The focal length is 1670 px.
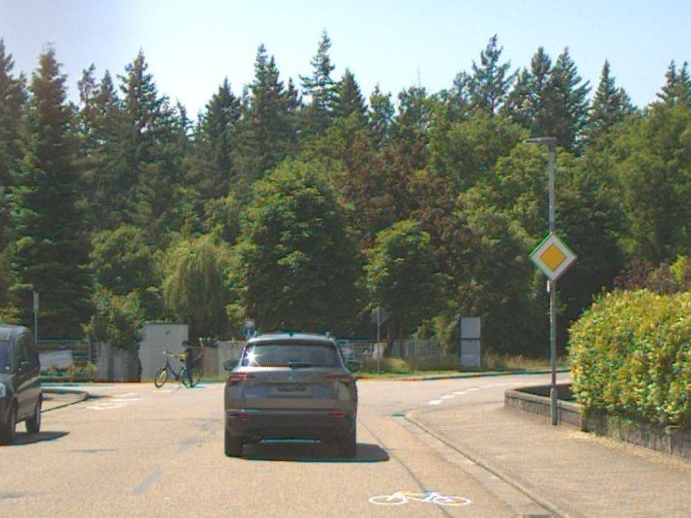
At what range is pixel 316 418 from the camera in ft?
69.8

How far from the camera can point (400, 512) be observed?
15.1m

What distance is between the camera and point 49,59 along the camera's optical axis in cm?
7273

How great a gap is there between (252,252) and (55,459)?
53.8m

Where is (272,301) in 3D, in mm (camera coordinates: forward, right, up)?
(75659, -3312, -1844)

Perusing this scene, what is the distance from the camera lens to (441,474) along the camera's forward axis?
19.4 meters

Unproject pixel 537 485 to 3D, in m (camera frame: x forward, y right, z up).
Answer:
(17.36, 2.00, -2.25)

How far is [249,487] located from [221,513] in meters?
2.52

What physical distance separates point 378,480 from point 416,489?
1.22 m

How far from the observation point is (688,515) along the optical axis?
47.2 feet

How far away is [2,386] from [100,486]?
847cm

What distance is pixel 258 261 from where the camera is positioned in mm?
75779

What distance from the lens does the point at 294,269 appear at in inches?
2975

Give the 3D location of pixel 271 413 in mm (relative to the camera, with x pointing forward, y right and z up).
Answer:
(21246, -938, -1872)

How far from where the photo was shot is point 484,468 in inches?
810

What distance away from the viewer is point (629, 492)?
1655 cm
